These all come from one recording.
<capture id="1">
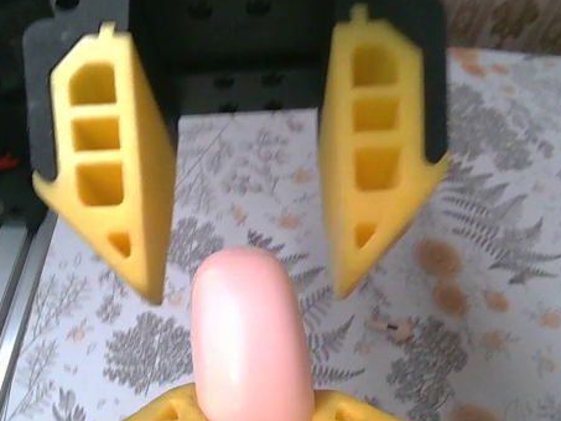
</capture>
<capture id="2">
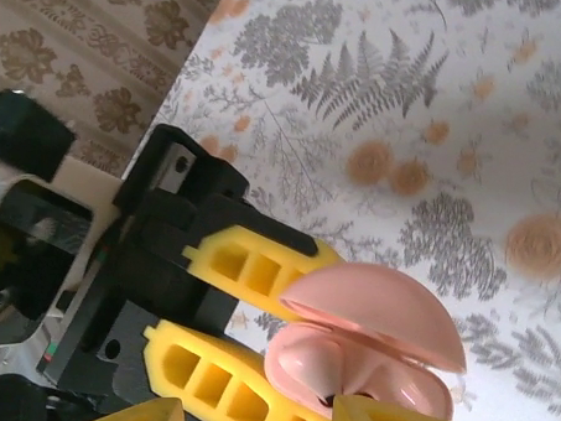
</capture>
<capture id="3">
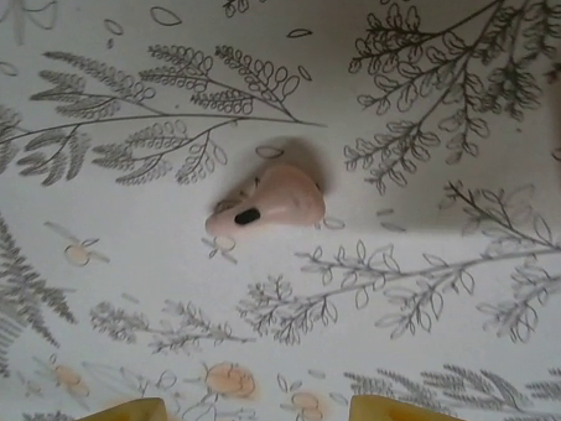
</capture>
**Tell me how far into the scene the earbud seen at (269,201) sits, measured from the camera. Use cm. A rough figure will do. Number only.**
11

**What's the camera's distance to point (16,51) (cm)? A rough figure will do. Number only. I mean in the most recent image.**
12

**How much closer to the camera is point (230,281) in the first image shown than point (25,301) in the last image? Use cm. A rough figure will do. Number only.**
8

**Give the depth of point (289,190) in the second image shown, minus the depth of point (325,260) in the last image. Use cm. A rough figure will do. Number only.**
32

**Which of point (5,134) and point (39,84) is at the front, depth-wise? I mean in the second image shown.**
point (5,134)

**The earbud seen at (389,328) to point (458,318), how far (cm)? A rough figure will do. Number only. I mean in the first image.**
6

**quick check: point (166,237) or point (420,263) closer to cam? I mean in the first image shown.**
point (166,237)

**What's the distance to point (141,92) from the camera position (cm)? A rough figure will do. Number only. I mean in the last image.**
11

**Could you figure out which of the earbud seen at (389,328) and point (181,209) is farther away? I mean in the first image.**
point (181,209)

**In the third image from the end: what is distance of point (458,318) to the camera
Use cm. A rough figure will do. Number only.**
38

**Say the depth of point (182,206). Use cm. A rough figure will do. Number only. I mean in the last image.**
13

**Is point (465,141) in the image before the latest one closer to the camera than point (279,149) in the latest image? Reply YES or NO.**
NO

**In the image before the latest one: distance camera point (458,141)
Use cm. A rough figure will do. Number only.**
36

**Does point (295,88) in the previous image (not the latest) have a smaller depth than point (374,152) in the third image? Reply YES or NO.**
NO

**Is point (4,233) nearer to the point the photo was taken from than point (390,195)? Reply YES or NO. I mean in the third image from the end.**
NO

